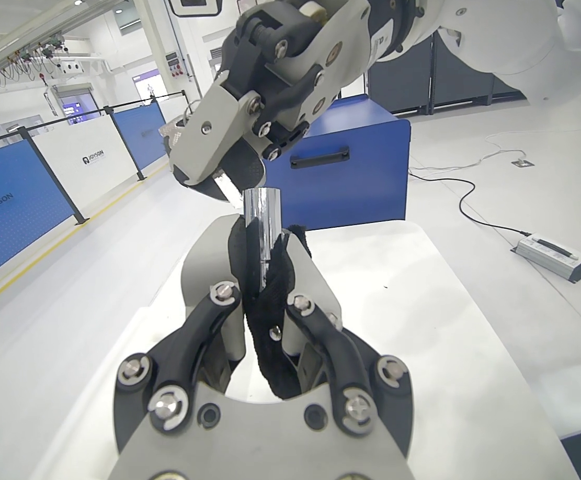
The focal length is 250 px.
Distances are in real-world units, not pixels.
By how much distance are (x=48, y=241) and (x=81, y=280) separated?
4.456 feet

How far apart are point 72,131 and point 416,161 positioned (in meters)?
4.05

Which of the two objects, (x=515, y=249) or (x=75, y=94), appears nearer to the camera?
(x=515, y=249)

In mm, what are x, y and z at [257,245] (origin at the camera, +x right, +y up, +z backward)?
(-16, -3, -120)

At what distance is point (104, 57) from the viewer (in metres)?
4.91

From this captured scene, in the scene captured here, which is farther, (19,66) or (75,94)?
(75,94)

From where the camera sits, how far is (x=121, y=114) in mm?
3641

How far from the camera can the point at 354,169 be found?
0.62 metres

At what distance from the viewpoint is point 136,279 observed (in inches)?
65.51

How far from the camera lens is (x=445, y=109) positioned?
149.26 inches

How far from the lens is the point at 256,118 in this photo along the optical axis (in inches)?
4.99

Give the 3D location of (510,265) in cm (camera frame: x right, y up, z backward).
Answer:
(103.7, -11.8, -122.5)

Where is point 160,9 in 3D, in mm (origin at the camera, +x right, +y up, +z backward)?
(-2346, 4212, -4102)

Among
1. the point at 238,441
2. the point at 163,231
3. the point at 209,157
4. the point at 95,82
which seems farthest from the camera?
the point at 95,82

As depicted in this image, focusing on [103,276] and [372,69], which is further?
[372,69]

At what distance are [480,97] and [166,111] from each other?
5374mm

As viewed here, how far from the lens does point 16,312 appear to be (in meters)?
1.56

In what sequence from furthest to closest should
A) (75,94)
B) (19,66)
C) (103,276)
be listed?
(75,94)
(19,66)
(103,276)

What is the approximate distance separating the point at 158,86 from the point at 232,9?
2375 mm

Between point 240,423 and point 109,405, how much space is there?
392 mm

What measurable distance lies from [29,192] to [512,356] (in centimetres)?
390.4

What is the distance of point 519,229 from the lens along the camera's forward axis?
1.42 metres

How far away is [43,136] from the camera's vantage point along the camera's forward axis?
8.089ft
